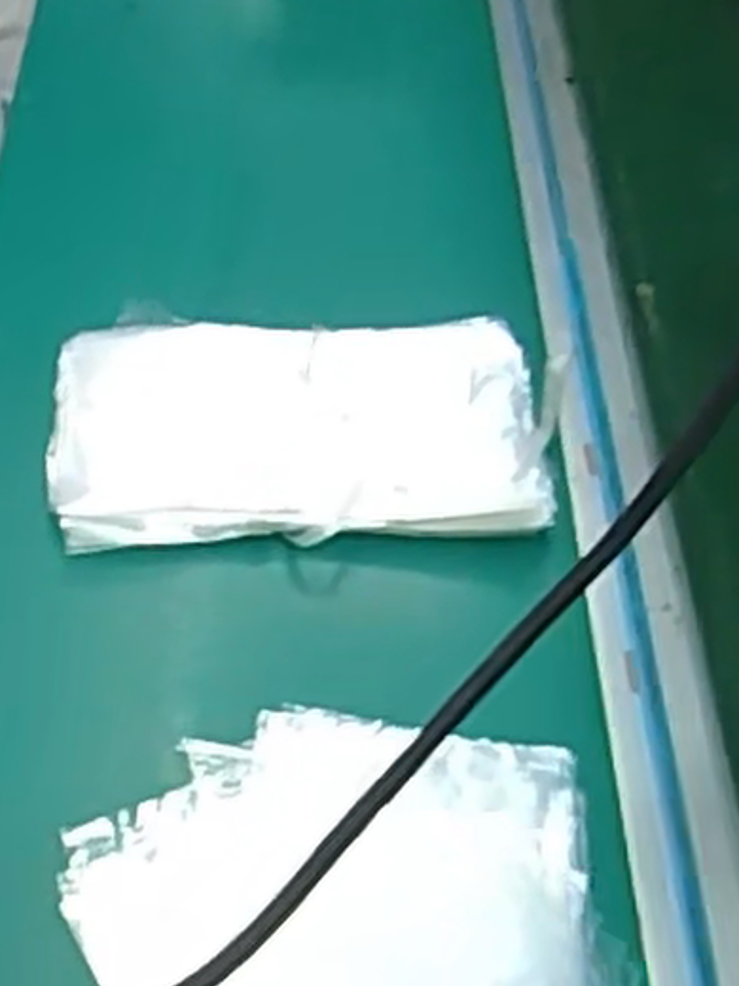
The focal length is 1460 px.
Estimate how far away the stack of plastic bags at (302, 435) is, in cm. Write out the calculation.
Endpoints: (49, 442), (552, 426)
True size ≈ 23.2 cm
Apparent size = √((552 − 49)² + (442 − 426)²) = 503 px
Depth = focal length × true size / apparent size = 1460 × 23.2 / 503 = 67.3 cm
